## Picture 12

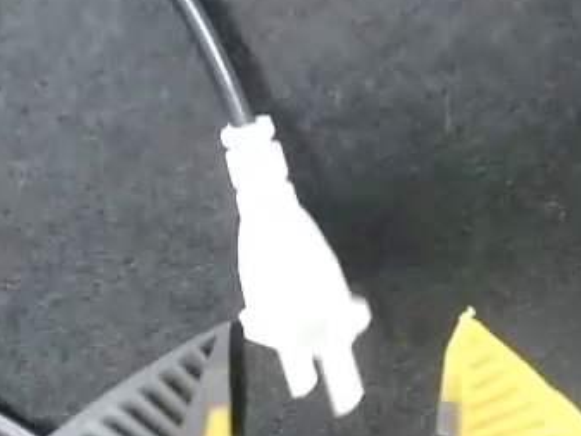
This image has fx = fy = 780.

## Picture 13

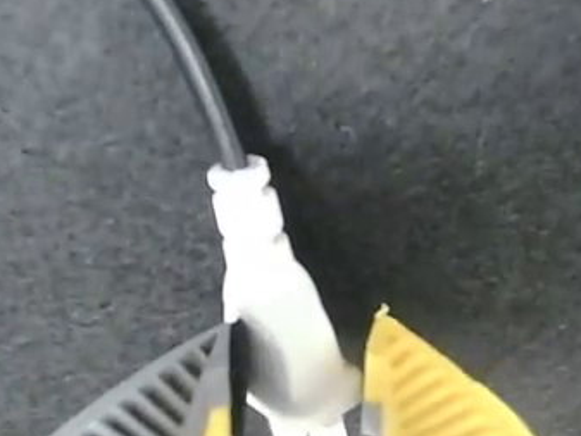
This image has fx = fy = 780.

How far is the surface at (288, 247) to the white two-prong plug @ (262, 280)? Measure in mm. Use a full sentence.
Measured in 3D, the distance from the surface at (288, 247) to the white two-prong plug @ (262, 280) is 6 mm.
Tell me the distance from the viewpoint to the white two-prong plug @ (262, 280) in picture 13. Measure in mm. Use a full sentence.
The depth at the white two-prong plug @ (262, 280) in picture 13 is 107 mm.
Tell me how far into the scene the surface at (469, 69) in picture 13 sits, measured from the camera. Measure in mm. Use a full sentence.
From the look of it, the surface at (469, 69) in picture 13 is 105 mm from the camera.
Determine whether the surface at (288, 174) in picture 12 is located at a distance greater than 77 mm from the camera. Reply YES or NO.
YES
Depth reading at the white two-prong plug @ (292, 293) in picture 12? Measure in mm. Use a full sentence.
From the lens, the white two-prong plug @ (292, 293) in picture 12 is about 123 mm away.
